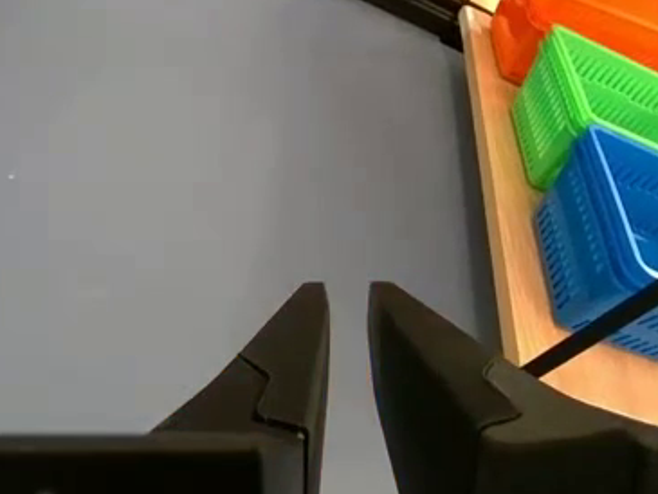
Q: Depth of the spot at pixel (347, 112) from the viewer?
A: approx. 446mm
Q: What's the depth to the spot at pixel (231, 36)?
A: approx. 441mm
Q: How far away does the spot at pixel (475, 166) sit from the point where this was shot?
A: approx. 474mm
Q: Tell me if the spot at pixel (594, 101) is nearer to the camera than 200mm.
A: no
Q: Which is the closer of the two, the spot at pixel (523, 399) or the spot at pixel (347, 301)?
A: the spot at pixel (523, 399)
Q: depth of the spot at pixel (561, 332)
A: approx. 338mm
